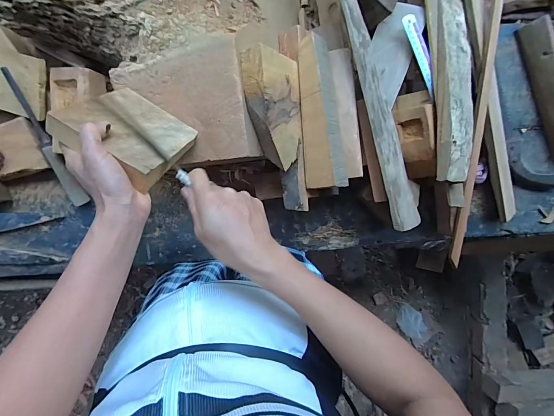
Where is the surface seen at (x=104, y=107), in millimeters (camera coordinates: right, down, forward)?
(-206, -120, 382)

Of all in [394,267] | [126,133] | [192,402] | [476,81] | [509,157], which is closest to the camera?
[192,402]

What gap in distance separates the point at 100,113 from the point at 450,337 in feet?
5.234

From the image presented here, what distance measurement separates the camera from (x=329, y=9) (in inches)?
22.95

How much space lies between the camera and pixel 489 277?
1.275 meters

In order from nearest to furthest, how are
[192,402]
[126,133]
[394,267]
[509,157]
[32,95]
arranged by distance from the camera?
[192,402]
[126,133]
[32,95]
[509,157]
[394,267]

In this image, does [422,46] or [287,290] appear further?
[422,46]

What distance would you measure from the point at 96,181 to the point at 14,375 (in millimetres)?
175

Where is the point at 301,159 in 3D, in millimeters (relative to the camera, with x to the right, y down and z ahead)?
(41, -81, 528)

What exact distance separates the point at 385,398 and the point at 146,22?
0.556m

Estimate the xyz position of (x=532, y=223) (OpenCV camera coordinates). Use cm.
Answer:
(57.3, 3.5, 71.3)

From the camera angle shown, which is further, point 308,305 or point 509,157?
point 509,157

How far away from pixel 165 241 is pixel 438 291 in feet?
4.041

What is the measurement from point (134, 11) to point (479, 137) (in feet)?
2.049

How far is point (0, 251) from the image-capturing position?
60.2cm

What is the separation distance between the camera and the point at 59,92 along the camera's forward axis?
1.767 ft

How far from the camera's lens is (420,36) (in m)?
0.570

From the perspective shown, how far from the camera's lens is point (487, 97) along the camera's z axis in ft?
1.944

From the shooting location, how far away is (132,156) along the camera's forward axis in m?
0.354

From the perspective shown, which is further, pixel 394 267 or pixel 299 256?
pixel 394 267

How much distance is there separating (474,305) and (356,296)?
1.615 feet

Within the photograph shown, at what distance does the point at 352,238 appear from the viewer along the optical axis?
0.684 metres

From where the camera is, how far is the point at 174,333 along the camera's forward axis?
1.135ft
